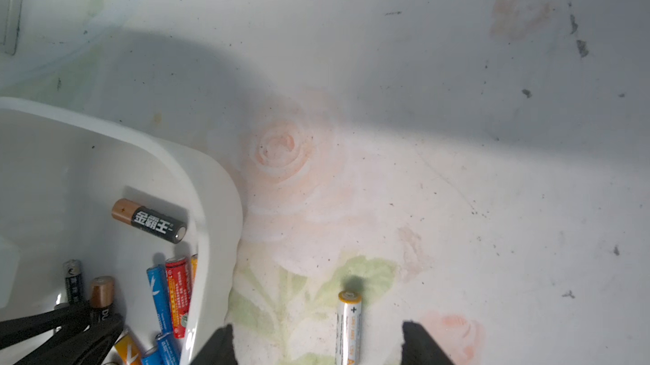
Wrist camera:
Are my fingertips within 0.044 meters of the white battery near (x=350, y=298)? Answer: no
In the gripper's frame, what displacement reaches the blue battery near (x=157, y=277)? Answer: 0.105 meters to the left; 0.072 meters down; 0.091 meters forward
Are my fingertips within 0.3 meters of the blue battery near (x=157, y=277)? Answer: yes
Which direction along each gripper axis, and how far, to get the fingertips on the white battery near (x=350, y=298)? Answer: 0.024 meters to the right; 0.063 meters down; 0.068 meters forward
